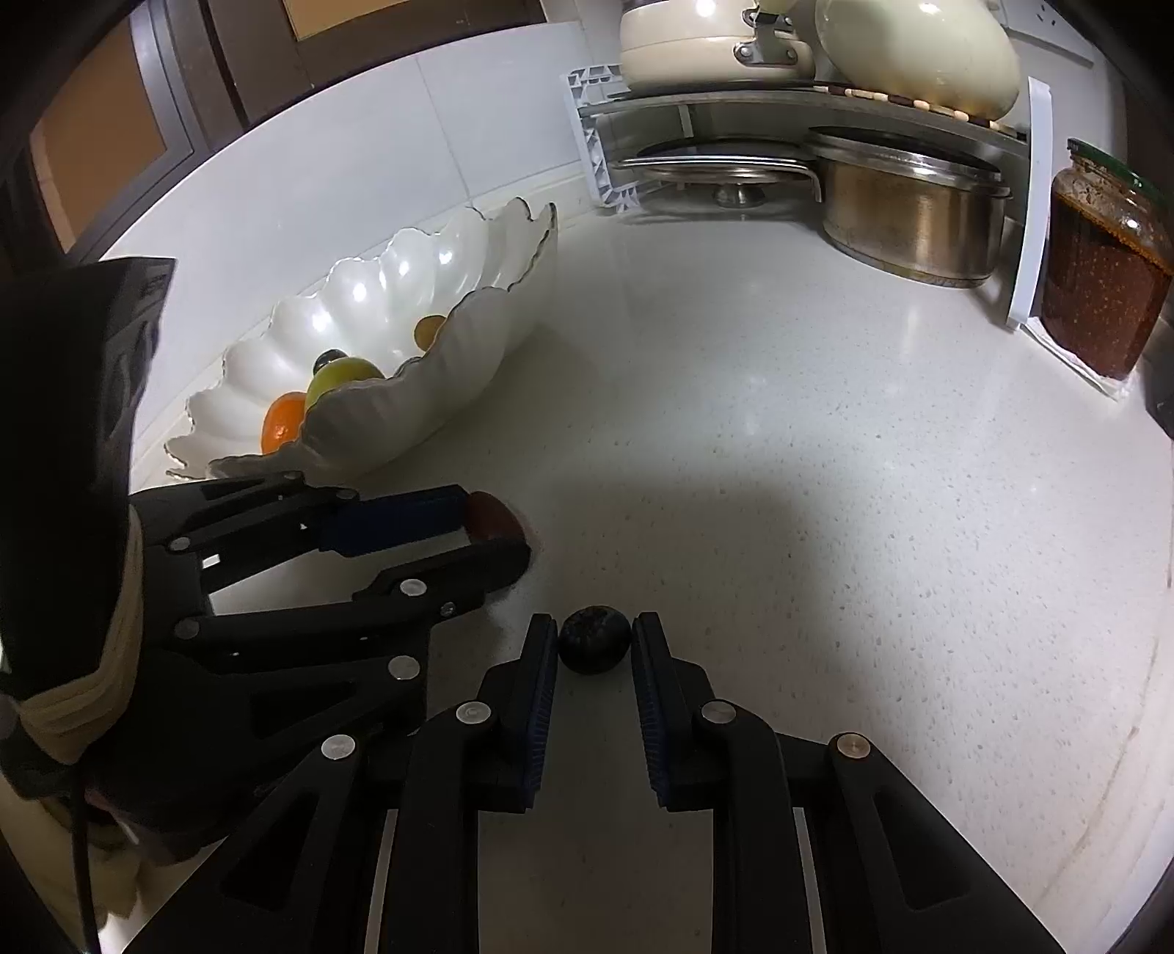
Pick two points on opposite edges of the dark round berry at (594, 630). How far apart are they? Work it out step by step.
Actual size ≈ 1.9 cm
Opposite edges: (594, 606), (594, 674)
Apparent size = 674 − 606 = 68 px
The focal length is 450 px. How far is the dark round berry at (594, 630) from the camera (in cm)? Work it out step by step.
Depth = focal length × actual size ÷ apparent size = 450 × 1.9 ÷ 68 = 12.6 cm
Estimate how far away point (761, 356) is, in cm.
20.4
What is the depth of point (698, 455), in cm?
17.4
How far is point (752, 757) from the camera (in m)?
0.06
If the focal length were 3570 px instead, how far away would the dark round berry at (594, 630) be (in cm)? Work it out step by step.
Depth = focal length × actual size ÷ apparent size = 3570 × 1.9 ÷ 68 = 99.8 cm
